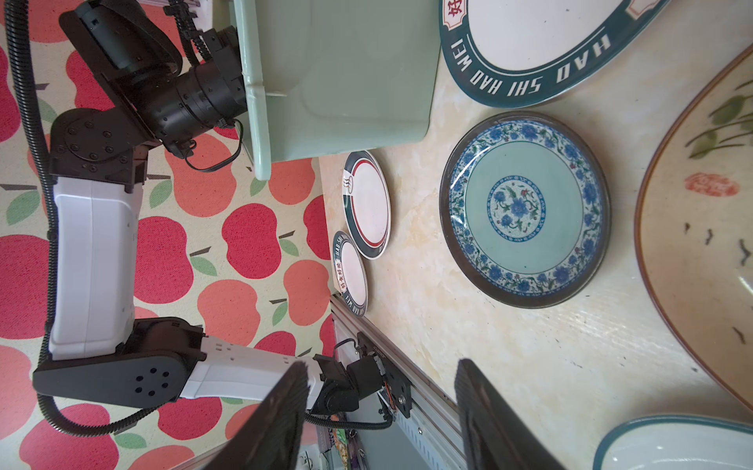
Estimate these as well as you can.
**Poking the plate seen at <524, 194> so it moves away from the image's vertical centre line: right or left side?**
left

**If a marble started at the plate seen at <524, 194> and rolled straight toward the left edge of the photo, would it cross the photo's centre line?**
yes

